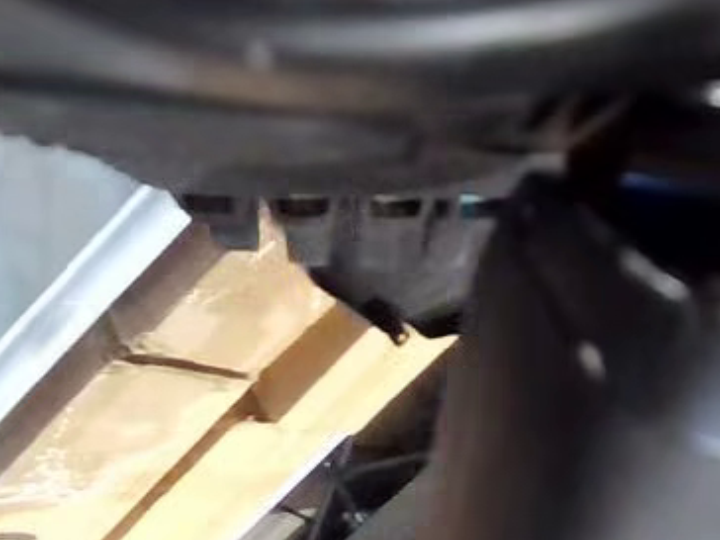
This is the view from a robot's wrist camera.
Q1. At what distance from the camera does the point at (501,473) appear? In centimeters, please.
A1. I'd say 5.6 cm.

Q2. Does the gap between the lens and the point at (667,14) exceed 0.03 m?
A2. yes

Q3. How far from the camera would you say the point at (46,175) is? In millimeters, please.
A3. 391 mm or so.

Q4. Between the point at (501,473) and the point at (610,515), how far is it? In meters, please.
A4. Around 0.011 m.

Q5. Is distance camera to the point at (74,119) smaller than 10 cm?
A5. yes

